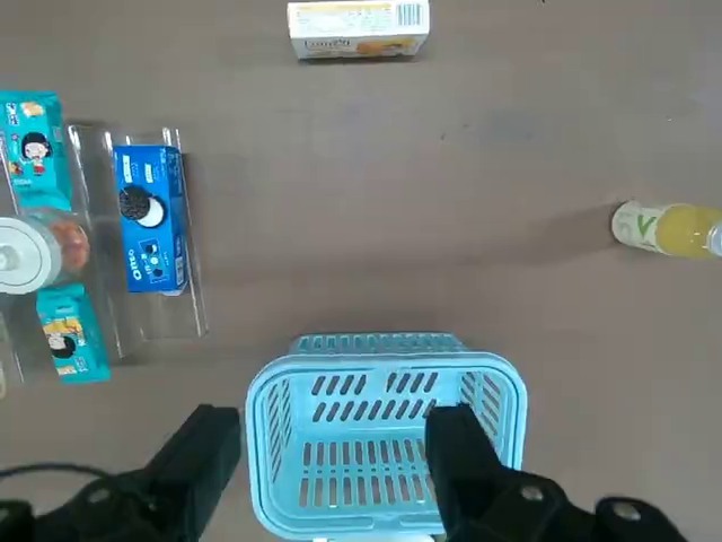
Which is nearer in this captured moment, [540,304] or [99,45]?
[99,45]

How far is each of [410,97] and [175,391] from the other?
548 millimetres

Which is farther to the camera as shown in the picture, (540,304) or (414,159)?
(540,304)

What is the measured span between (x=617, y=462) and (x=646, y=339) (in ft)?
0.731

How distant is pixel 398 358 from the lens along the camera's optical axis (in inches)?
19.18

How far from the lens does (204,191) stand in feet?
1.967

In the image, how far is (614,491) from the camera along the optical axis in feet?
2.463

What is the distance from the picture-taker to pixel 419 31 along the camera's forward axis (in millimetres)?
479

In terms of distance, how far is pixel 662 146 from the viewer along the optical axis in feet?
2.046

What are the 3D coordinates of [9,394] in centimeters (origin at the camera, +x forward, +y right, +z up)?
(64.3, -52.8, -17.7)

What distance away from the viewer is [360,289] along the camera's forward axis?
2.112 ft

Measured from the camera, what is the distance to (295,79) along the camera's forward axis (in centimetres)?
57.6

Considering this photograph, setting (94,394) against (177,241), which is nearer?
(177,241)

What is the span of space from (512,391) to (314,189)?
366 millimetres

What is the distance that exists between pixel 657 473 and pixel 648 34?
27.55 inches

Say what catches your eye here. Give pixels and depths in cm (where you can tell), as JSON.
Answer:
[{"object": "blue basket", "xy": [384, 428], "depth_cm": 69.4}, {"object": "glass cookie jar", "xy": [31, 252]}]

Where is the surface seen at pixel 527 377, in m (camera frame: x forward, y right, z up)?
(0.692, 0.259, -0.162)

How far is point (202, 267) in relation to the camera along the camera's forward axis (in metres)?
0.622
